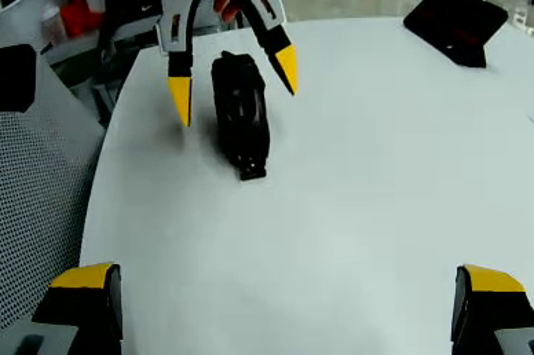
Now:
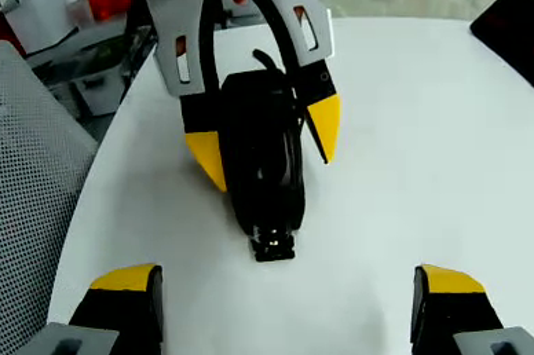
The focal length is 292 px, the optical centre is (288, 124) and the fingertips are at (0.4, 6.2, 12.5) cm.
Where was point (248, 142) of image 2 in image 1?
[230, 88]
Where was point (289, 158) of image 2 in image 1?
[258, 107]
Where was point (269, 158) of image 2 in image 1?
[244, 105]
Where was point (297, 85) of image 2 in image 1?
[266, 42]
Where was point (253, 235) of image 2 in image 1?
[238, 160]
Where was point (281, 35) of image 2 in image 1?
[251, 13]
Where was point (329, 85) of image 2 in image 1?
[286, 40]
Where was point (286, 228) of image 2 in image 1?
[258, 156]
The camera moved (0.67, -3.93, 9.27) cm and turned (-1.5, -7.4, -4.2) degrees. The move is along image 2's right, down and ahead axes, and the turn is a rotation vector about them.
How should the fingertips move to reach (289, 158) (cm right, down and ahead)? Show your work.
Same point in image 1: (258, 107)
Lens distortion: small
With the camera's turn undone = (258, 107) rotated by (1.5, 7.4, 4.2) degrees = (297, 99)
Disparity in y = 99 − 158 = -59 px
Pixels from centre = 99 − 124 = -25 px
Depth = (focal length × move down − pixels from centre × move ahead) / disparity = (292 × (-3.93) − (-25) × 9.27) / (-59) = (-1147.56 − (-231.75)) / (-59) = -915.81 / (-59) = 15.5 cm
Right of the camera = (x − centre x) × depth / focal length = (289 − 288) × 15.5 / 292 = 0.1 cm
Down from the camera = (y − centre y) × depth / focal length = (158 − 124) × 15.5 / 292 = 1.8 cm
Offset = (right, down, depth) − fingertips = (0.1, 1.8, 15.5) − (0.4, 6.2, 12.5) = (-0.3, -4.4, 3.0) cm
Would closing now pinch that exact spot? no
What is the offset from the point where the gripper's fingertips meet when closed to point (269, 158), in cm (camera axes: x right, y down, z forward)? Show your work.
Same point in image 1: (244, 105)
Lens distortion: small
With the camera's turn undone = (244, 105) rotated by (1.5, 7.4, 4.2) degrees = (284, 96)
Disparity in y = 96 − 158 = -62 px
Pixels from centre = 96 − 124 = -28 px
Depth = (focal length × move down − pixels from centre × move ahead) / disparity = (292 × (-3.93) − (-28) × 9.27) / (-62) = (-1147.56 − (-259.56)) / (-62) = -888 / (-62) = 14.3 cm
Right of the camera = (x − centre x) × depth / focal length = (269 − 288) × 14.3 / 292 = -0.9 cm
Down from the camera = (y − centre y) × depth / focal length = (158 − 124) × 14.3 / 292 = 1.7 cm
Offset = (right, down, depth) − fingertips = (-0.9, 1.7, 14.3) − (0.4, 6.2, 12.5) = (-1.3, -4.5, 1.8) cm
Would closing now pinch that exact spot? no
